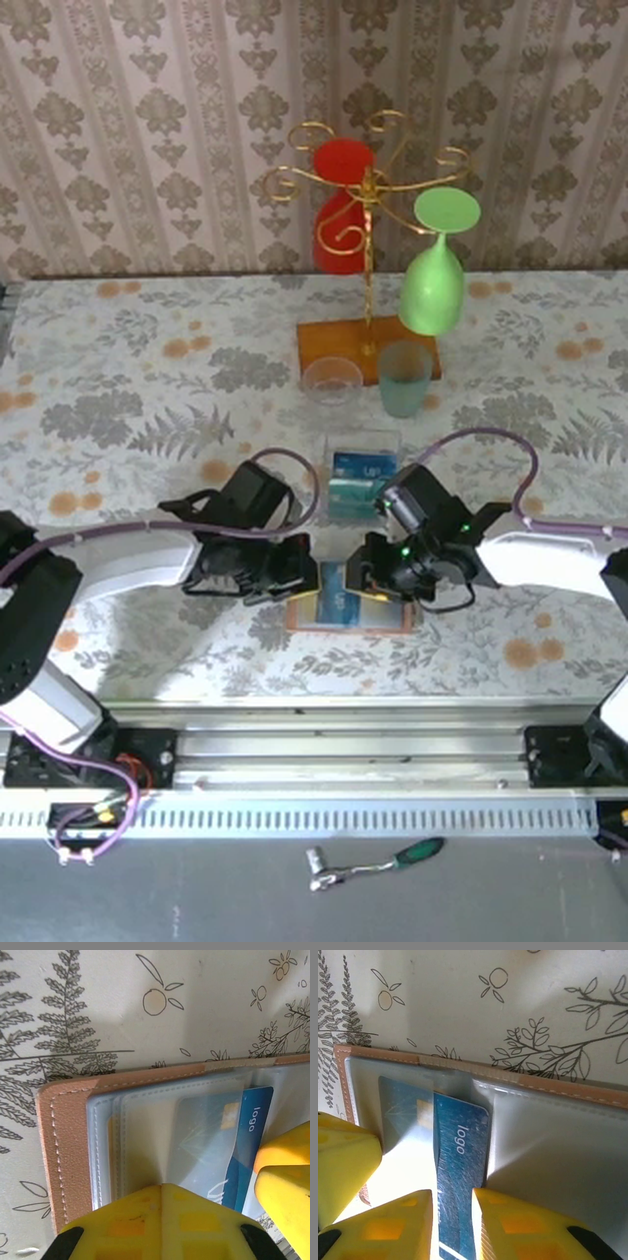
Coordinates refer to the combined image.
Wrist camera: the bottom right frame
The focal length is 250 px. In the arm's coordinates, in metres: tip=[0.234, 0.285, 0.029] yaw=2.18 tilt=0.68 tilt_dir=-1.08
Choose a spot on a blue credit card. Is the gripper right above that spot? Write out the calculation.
Blue credit card: pixel (464, 1143)
Going straight down, the gripper lands at: (463, 1190)
Offset right in the picture ≈ 0.000 m
Offset up in the picture ≈ 0.022 m
Picture right, in the arm's axes = (cos(yaw), sin(yaw)) = (cos(2.18), sin(2.18)) = (-0.572, 0.820)
Picture up, in the arm's axes = (-sin(yaw), cos(yaw)) = (-0.820, -0.572)
Move = offset right × picture right + offset up × picture up = 0.000 × (-0.572, 0.820) + 0.022 × (-0.820, -0.572) = (-0.018, -0.013) m
Target = tip + move = (0.234, 0.285) + (-0.018, -0.013) = (0.216, 0.272) m
Distance to move = √((-0.018)² + (-0.013)²) = 0.022 m
Lined up (within 0.02 m)? 0.022 ≥ 0.02, so no
